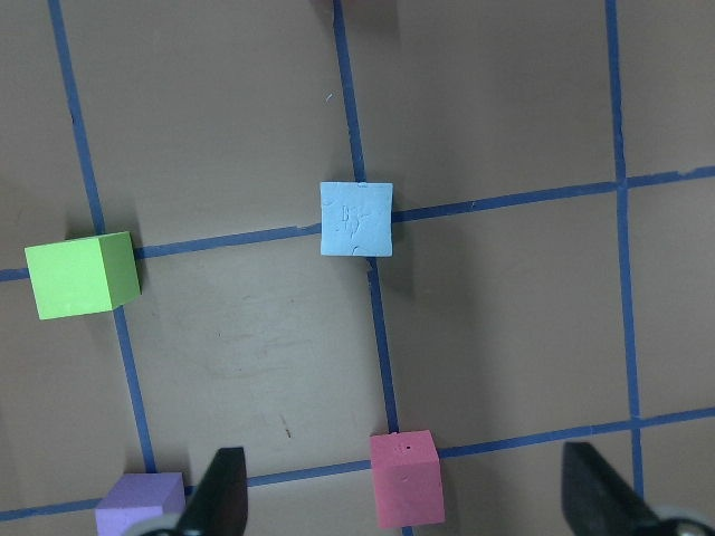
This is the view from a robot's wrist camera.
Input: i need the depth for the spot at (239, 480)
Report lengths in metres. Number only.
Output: 0.139
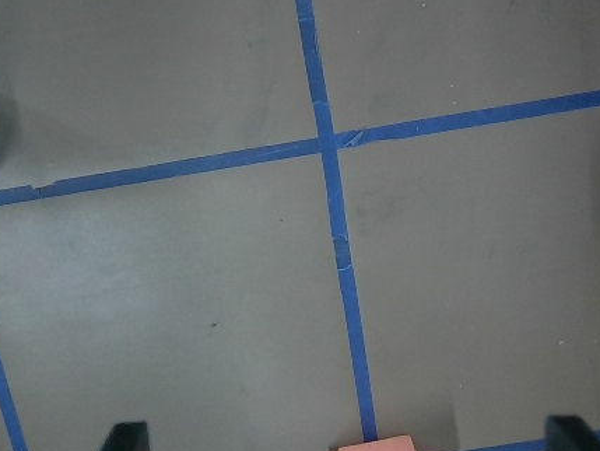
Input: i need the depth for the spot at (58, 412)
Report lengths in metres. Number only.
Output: 0.456
